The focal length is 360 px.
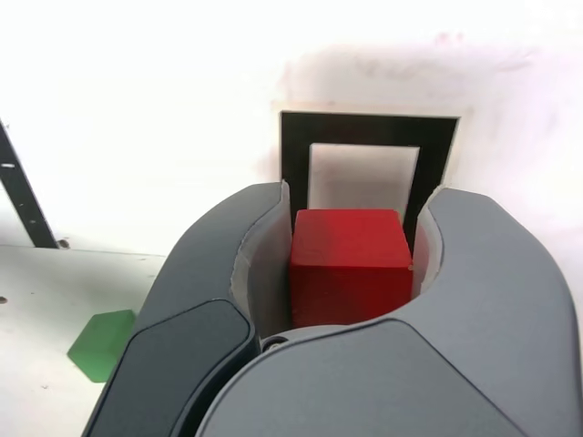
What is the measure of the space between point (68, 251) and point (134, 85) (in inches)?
5.83

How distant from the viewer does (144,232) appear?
9.95 inches

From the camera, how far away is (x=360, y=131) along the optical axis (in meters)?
0.201

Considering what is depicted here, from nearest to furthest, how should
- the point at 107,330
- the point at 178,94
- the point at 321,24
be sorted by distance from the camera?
the point at 321,24 → the point at 178,94 → the point at 107,330

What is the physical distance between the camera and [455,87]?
0.605 ft

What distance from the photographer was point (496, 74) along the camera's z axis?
179 mm

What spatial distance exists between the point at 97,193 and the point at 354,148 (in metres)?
0.171

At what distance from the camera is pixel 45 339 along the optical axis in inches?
13.12

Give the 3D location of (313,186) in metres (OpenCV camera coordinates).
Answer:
(0.016, -0.020, 0.222)

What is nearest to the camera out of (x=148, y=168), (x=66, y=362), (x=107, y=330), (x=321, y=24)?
(x=321, y=24)

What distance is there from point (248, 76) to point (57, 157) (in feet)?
0.446

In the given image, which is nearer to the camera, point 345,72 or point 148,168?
point 345,72

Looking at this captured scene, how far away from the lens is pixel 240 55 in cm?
18.4

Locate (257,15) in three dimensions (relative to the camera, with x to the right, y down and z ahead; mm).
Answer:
(-15, -100, 173)

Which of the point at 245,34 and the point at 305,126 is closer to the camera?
the point at 245,34

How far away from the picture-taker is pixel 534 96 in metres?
0.183

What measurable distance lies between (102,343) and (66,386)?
16.1cm

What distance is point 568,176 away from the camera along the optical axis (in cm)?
20.6

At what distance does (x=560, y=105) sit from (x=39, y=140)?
300 millimetres

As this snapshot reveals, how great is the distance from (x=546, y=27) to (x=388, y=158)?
0.307 feet

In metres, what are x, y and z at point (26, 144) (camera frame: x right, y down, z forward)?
(-0.165, -0.047, 0.222)

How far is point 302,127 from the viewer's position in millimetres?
203

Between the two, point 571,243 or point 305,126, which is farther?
point 571,243
